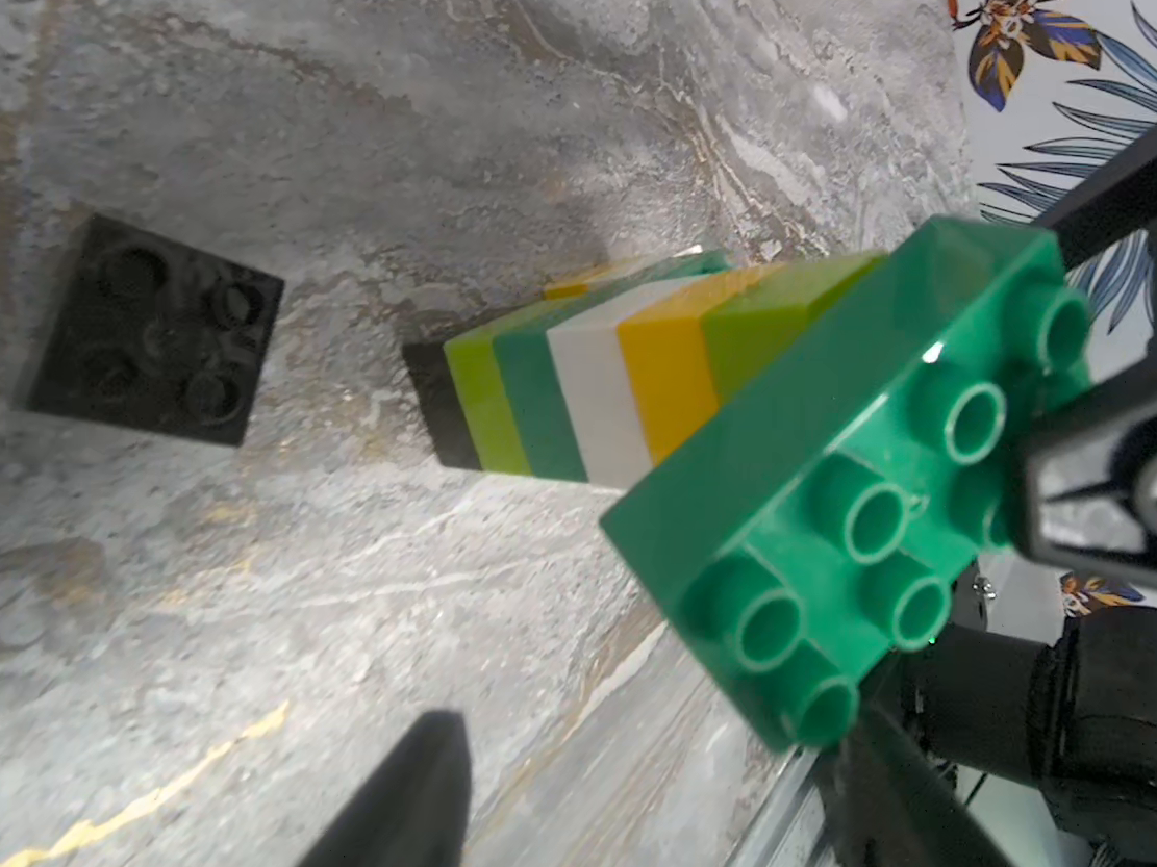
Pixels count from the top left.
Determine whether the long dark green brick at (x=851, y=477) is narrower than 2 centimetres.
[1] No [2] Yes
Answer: [1]
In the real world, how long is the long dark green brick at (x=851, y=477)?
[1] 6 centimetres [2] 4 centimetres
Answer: [1]
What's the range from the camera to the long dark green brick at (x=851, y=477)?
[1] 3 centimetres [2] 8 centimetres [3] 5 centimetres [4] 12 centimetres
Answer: [2]
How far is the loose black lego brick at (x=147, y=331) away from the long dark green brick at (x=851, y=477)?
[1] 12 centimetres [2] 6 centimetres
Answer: [1]
